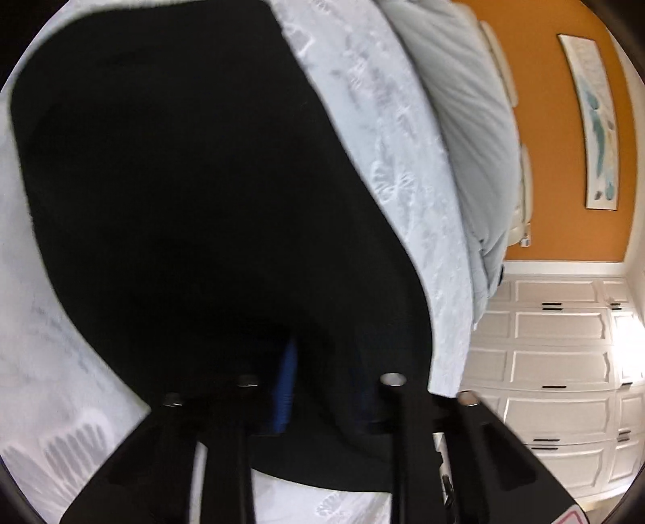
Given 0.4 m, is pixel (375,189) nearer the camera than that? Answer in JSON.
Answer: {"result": true}
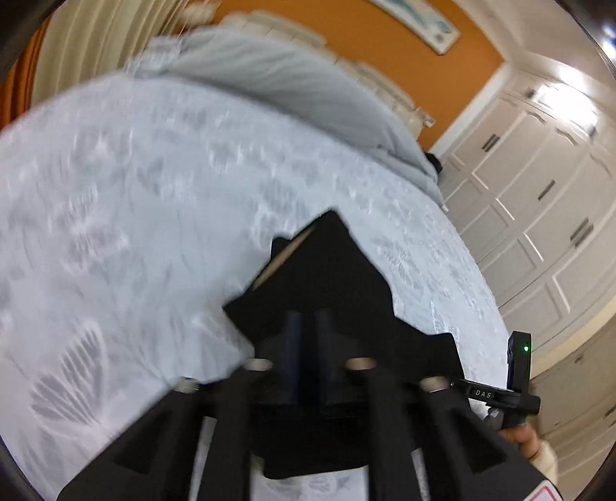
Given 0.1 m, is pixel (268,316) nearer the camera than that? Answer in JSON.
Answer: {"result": false}
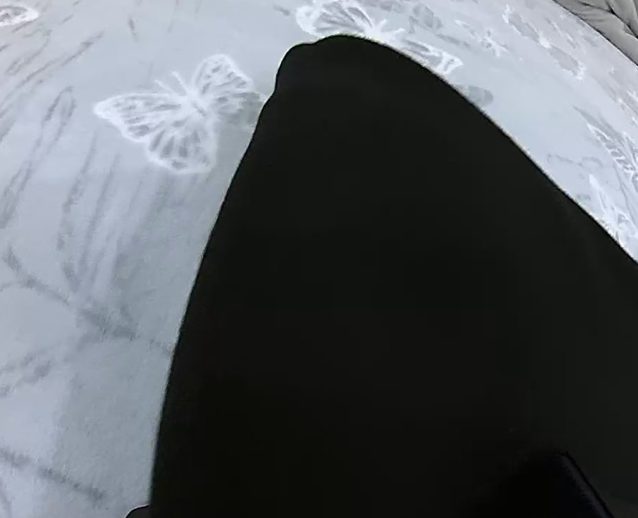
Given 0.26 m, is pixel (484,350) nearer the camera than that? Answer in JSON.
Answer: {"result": true}
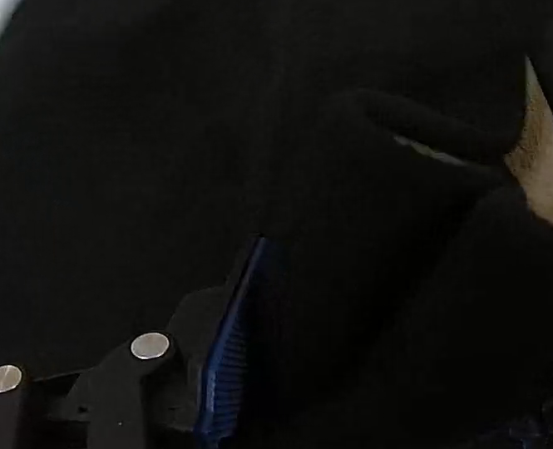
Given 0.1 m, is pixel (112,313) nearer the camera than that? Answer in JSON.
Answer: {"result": false}
